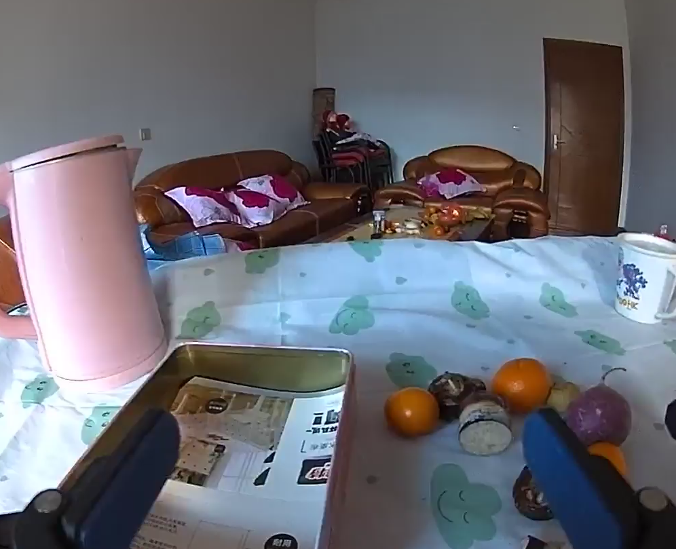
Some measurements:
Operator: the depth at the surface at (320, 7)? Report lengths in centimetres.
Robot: Approximately 428.1 cm.
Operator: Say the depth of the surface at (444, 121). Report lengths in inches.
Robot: Approximately 163.1 in.
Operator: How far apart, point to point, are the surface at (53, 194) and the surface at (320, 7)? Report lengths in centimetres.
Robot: Approximately 510.1 cm.
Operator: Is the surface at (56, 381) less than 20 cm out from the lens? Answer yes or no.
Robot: No.
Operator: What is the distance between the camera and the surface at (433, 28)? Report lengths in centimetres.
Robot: Approximately 387.5 cm.
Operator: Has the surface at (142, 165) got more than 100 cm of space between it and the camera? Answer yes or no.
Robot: Yes.
